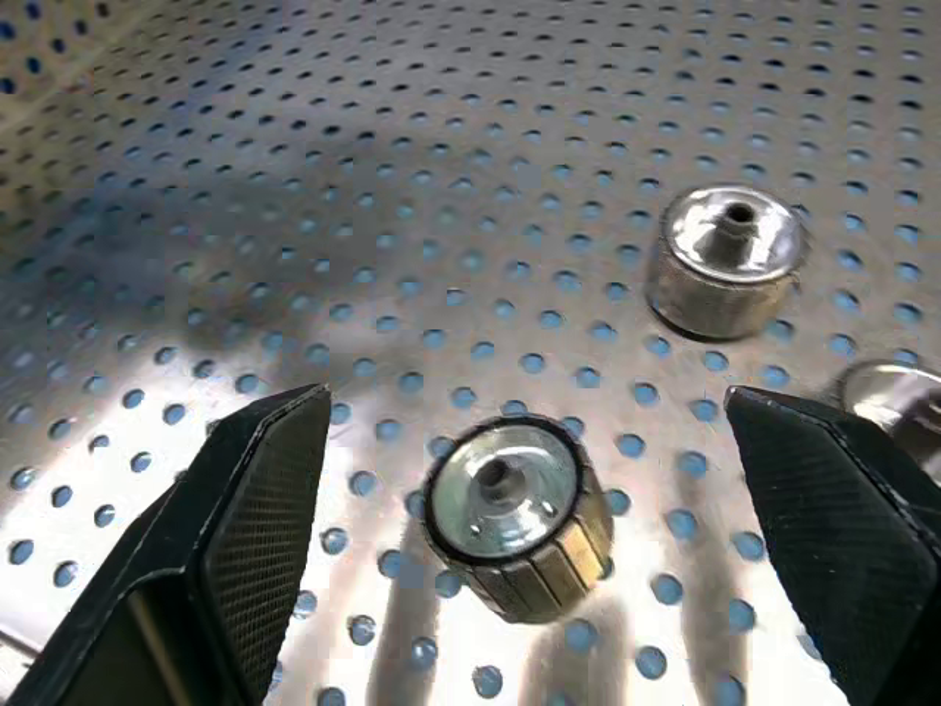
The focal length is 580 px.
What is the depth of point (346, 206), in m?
0.201
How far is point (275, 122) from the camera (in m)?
0.231
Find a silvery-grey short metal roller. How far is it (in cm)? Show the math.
Position in the image: (730, 256)
Endpoints: (710, 337), (745, 186)
Size in the image = √((745 − 710)² + (337 − 186)²) = 155 px
Physical size ≈ 4.1 cm
Depth = focal length × physical size / size in the image = 580 × 4.1 / 155 = 15.3 cm
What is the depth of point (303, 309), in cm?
17.8
